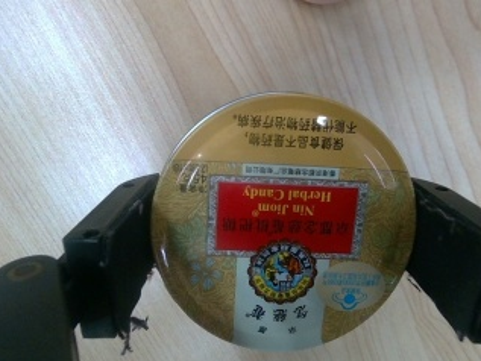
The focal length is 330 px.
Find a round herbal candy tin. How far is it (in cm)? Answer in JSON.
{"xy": [284, 205], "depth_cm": 8.0}
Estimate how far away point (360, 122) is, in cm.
7.8
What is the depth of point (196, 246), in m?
0.08
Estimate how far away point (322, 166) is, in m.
0.08
